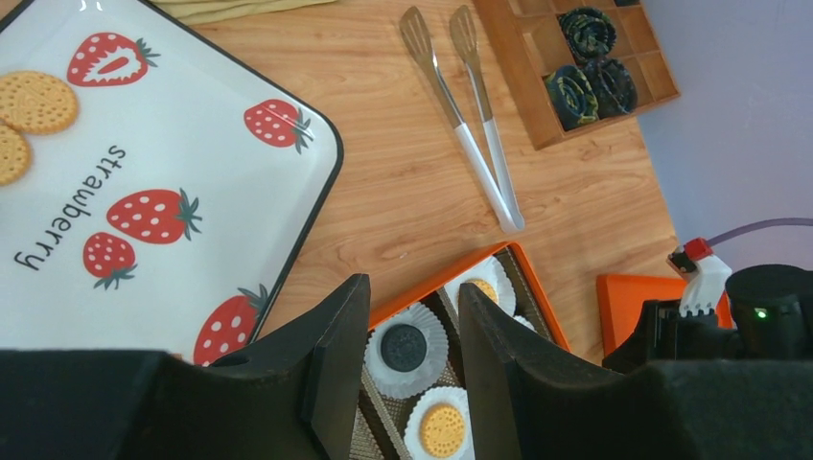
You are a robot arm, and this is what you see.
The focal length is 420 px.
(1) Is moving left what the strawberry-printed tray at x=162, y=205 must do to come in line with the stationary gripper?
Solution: No.
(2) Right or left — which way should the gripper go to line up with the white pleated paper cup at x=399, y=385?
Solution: Left.
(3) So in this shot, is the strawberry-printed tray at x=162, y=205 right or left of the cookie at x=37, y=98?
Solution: Right.
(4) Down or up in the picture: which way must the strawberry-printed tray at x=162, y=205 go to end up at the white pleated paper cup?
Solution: Down.
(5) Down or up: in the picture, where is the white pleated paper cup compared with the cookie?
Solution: Down.
